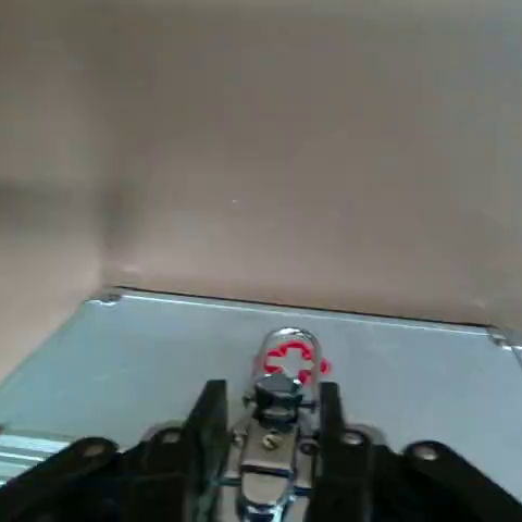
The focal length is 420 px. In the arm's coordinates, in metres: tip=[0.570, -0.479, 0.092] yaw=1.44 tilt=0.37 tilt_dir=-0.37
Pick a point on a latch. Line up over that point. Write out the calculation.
Latch: at (272, 419)
Spot straight below the gripper: (273, 403)
Error right in the image ≈ 0.001 m
Error up in the image ≈ 0.002 m
Image right, in the arm's axes = (cos(yaw), sin(yaw)) = (cos(1.44), sin(1.44)) = (0.130, 0.991)
Image up, in the arm's axes = (-sin(yaw), cos(yaw)) = (-0.991, 0.130)
Move = error right × image right + error up × image up = 0.001 × (0.130, 0.991) + 0.002 × (-0.991, 0.130) = (-0.002, 0.001) m
Goal = tip + move = (0.570, -0.479) + (-0.002, 0.001) = (0.568, -0.478) m
Distance to move = √((-0.002)² + 0.001²) = 0.002 m
Lined up to begin with (within 0.02 m)? 0.002 < 0.02, so yes
